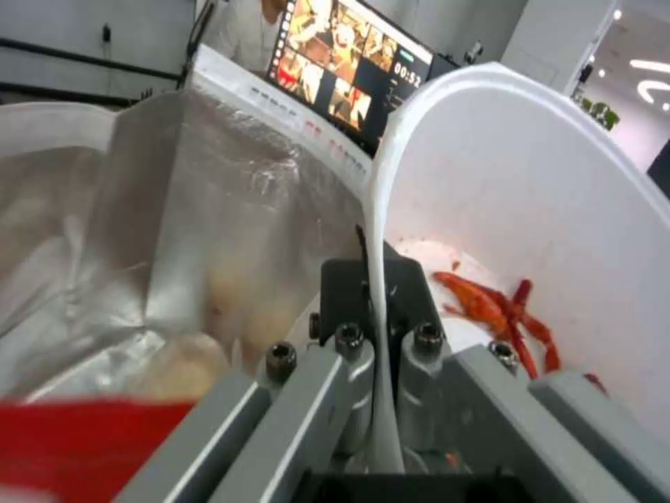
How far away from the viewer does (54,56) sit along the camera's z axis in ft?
7.170

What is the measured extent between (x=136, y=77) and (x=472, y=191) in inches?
120.33

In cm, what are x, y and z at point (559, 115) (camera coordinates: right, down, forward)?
(12.4, -5.6, 18.6)

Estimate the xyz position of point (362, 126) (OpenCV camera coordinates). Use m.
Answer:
(0.116, -0.390, 1.419)

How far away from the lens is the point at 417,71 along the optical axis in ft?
4.620

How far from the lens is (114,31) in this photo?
2.385 m

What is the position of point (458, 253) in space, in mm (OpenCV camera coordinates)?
(82, 1, 225)

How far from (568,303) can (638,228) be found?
0.154 feet

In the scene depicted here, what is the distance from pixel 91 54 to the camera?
7.700ft

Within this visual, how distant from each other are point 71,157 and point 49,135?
18 millimetres

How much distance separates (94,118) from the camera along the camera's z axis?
272mm

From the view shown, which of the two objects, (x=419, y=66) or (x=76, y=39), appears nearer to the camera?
(x=419, y=66)

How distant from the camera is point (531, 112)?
0.186 m

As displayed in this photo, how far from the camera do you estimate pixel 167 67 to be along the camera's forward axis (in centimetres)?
276.3

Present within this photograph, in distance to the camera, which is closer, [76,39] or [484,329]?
[484,329]

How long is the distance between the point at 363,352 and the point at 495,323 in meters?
0.136

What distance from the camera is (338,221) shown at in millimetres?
319

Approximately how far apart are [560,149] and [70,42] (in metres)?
2.959

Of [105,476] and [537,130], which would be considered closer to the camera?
[105,476]

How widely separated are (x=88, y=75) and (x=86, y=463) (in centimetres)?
295.5

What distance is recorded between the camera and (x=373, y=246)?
12.4cm

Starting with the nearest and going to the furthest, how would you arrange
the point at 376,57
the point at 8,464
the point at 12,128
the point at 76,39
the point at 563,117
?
1. the point at 8,464
2. the point at 563,117
3. the point at 12,128
4. the point at 376,57
5. the point at 76,39

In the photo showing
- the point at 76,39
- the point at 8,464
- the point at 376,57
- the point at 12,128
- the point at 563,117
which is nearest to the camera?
the point at 8,464
